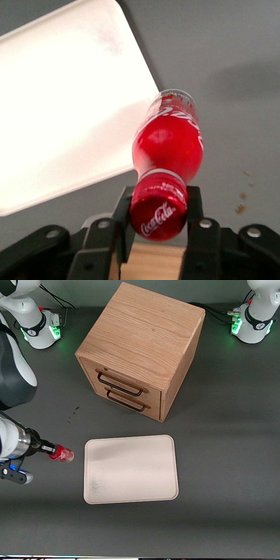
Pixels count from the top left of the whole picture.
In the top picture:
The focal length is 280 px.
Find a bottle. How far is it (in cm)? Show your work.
Pixel: (166, 142)
Edges: (133, 164), (200, 167)
Apparent size = sqrt((200 - 133)^2 + (167 - 164)^2) = 67 px
Physical size ≈ 4.4 cm
Depth = focal length * physical size / apparent size = 280 * 4.4 / 67 = 18.4 cm
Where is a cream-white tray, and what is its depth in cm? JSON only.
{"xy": [35, 113], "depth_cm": 43.7}
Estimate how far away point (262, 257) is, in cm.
9.1
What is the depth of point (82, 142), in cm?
45.2
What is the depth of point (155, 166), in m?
0.16
